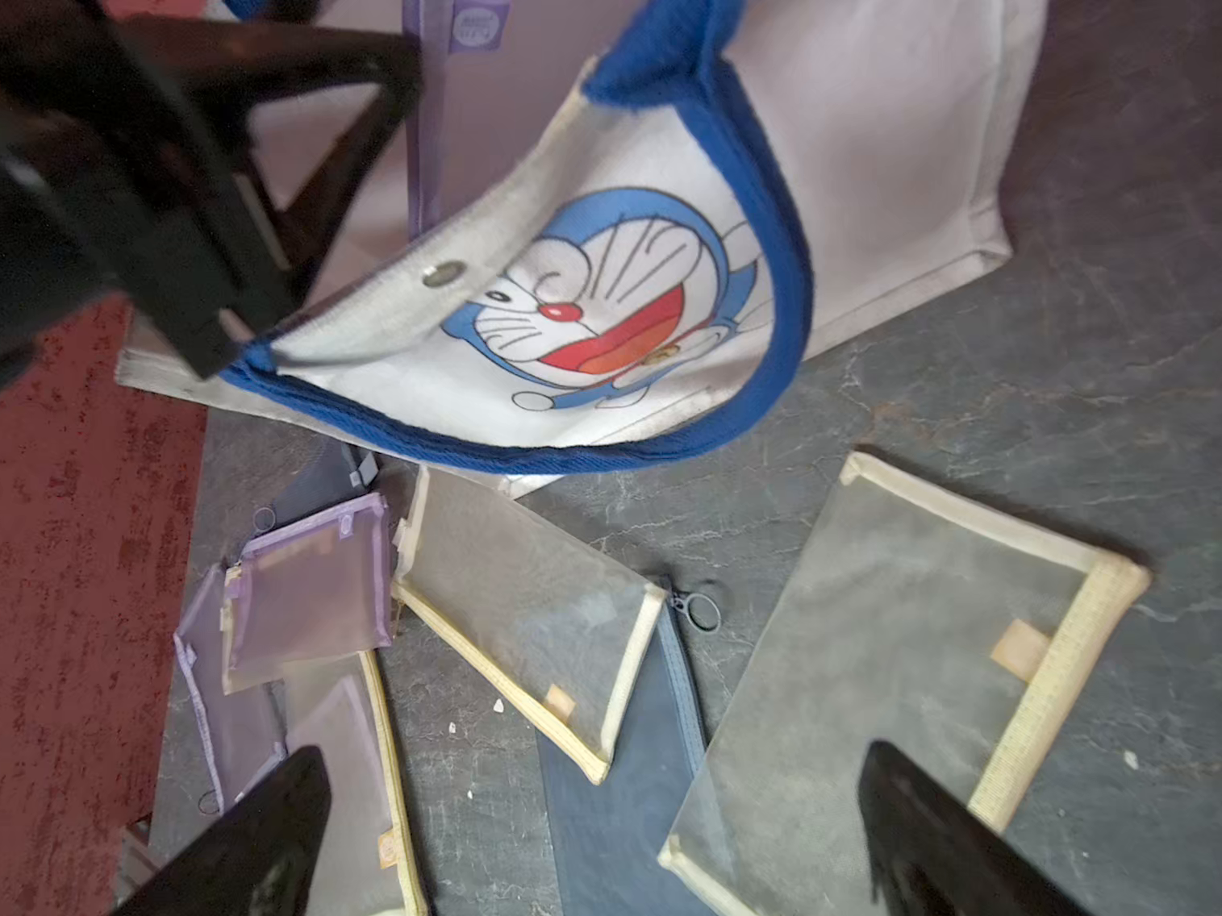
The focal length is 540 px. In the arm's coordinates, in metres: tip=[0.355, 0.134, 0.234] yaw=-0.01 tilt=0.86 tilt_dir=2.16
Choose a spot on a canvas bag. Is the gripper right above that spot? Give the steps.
Canvas bag: pixel (595, 314)
Where the gripper would land: (825, 666)
Error right in the image ~ -0.047 m
Error up in the image ~ 0.132 m
Image right, in the arm's axes = (cos(yaw), sin(yaw)) = (cos(-0.01), sin(-0.01)) = (1.000, -0.010)
Image up, in the arm's axes = (-sin(yaw), cos(yaw)) = (0.010, 1.000)
Move = error right * image right + error up * image up = -0.047 * (1.000, -0.010) + 0.132 * (0.010, 1.000) = (-0.046, 0.132) m
Target = tip + move = (0.355, 0.134) + (-0.046, 0.132) = (0.309, 0.266) m
Distance to move = sqrt((-0.046)**2 + 0.132**2) = 0.140 m
Lined up (within 0.02 m)? 0.140 >= 0.02, so no
